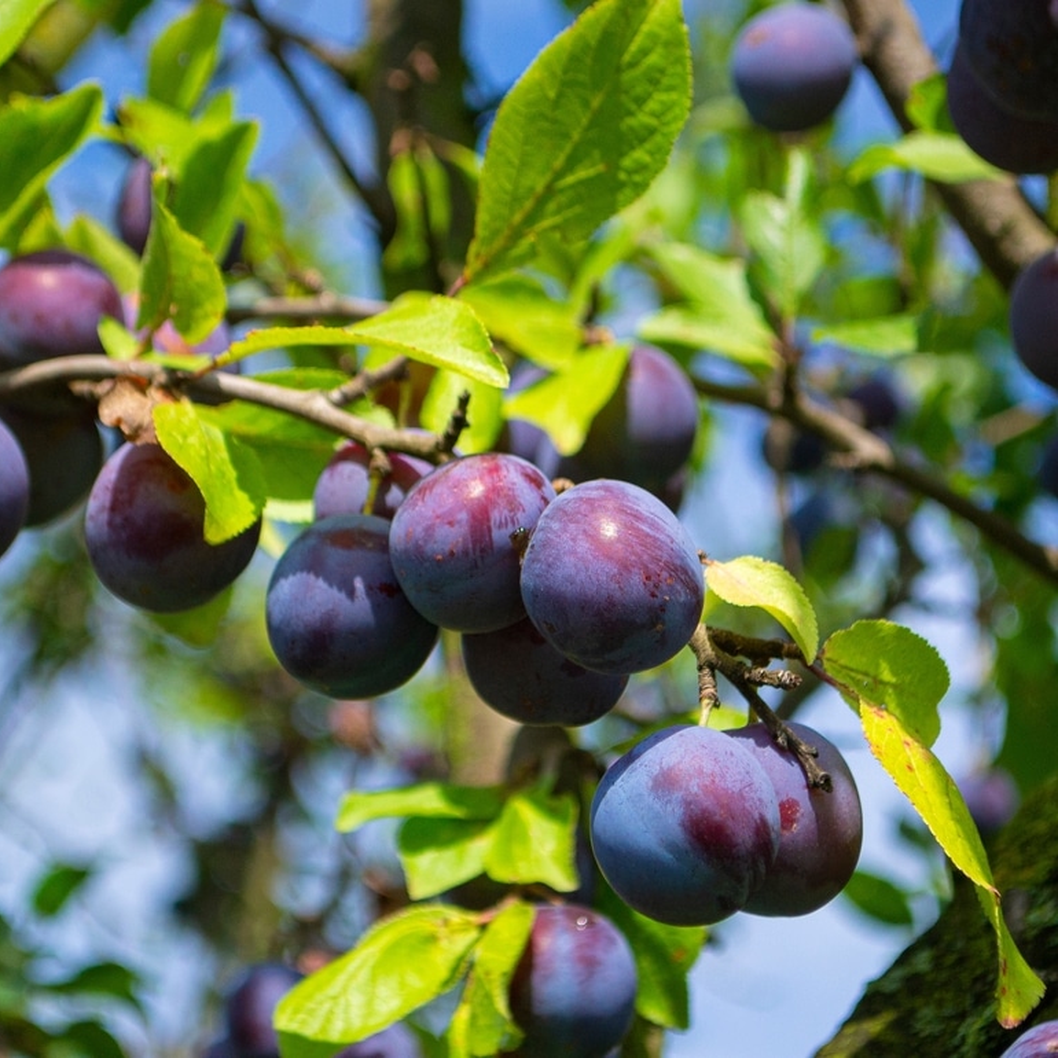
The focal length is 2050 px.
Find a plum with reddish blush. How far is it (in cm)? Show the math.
Location: (807, 825)
Endpoints: (800, 724), (811, 910)
Span in the image = sqrt((811 - 800)^2 + (910 - 724)^2) = 186 px
Actual span: about 3.9 cm
Distance = focal length * actual span / span in the image = 2050 * 3.9 / 186 = 43.0 cm
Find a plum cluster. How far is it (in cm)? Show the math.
Location: (485, 584)
Endpoints: (275, 576), (704, 592)
Span in the image = sqrt((704 - 275)^2 + (592 - 576)^2) = 429 px
Actual span: about 9.3 cm
Distance = focal length * actual span / span in the image = 2050 * 9.3 / 429 = 44.4 cm
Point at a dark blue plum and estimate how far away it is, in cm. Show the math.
Location: (686, 826)
Endpoints: (675, 925), (697, 727)
Span in the image = sqrt((697 - 675)^2 + (925 - 727)^2) = 199 px
Actual span: about 4.1 cm
Distance = focal length * actual span / span in the image = 2050 * 4.1 / 199 = 42.2 cm
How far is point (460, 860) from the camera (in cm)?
58.3
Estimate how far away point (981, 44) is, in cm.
50.6
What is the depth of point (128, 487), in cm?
49.1
